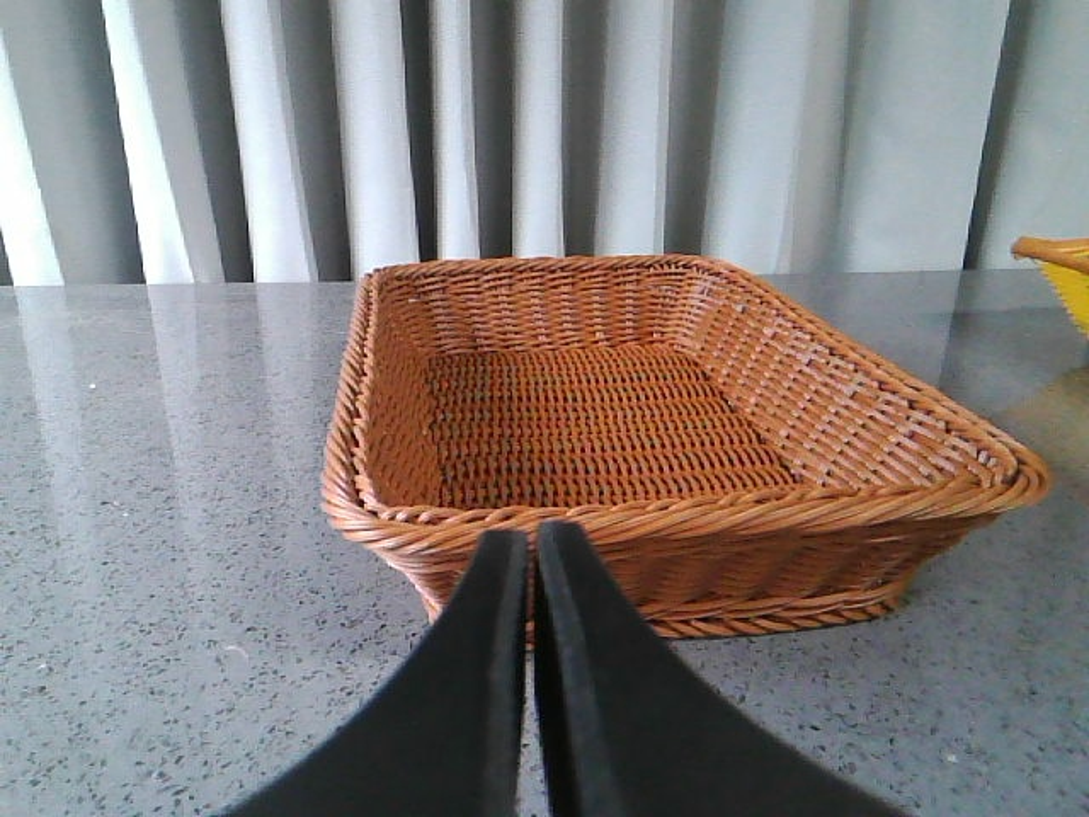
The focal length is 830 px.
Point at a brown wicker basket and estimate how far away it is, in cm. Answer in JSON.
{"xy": [575, 421], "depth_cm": 44.3}
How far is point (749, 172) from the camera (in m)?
0.747
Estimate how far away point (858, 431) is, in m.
0.364
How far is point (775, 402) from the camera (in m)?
0.428
